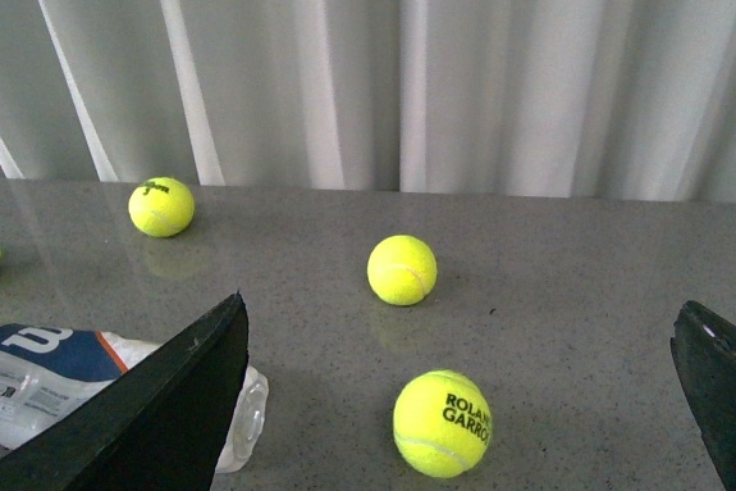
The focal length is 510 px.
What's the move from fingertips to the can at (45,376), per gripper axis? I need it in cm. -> 23.2 left, 18.1 down, 13.7 forward
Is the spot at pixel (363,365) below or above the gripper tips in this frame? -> below
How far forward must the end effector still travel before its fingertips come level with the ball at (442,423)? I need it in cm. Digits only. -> 13.7
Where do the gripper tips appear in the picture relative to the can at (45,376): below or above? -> above
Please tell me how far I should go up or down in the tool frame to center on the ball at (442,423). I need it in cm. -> 22.4 down
